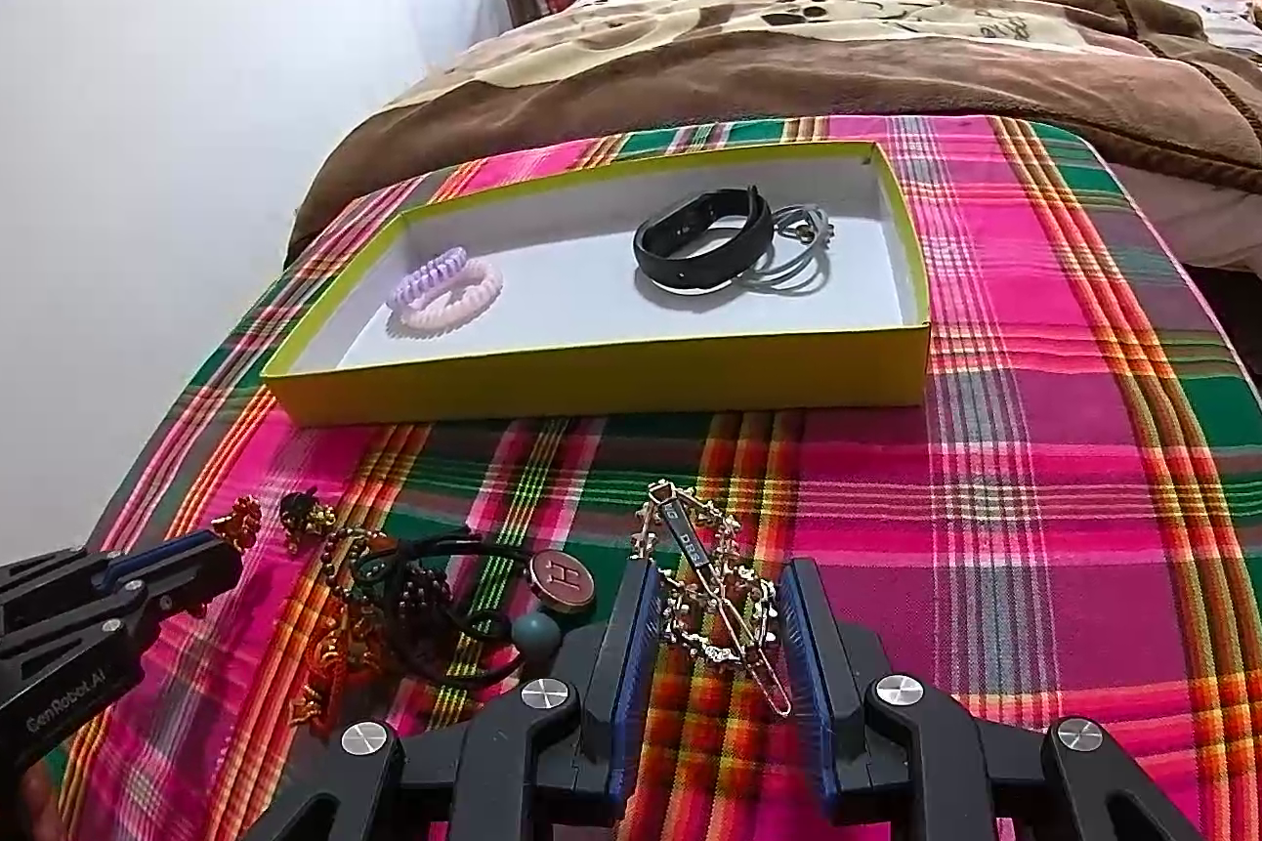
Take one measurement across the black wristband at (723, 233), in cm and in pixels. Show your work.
Real size ≈ 6.1 cm
Endpoints: (643, 272), (771, 211)
Apparent size = √((771 - 643)² + (272 - 211)²) = 142 px
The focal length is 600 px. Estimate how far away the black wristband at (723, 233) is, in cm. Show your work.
Distance from the camera = focal length × real size / apparent size = 600 × 6.1 / 142 = 25.8 cm
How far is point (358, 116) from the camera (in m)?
1.491
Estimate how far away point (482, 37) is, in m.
2.008
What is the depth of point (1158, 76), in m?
0.558
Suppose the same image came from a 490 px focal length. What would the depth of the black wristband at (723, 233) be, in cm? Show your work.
Distance from the camera = focal length × real size / apparent size = 490 × 6.1 / 142 = 21.0 cm
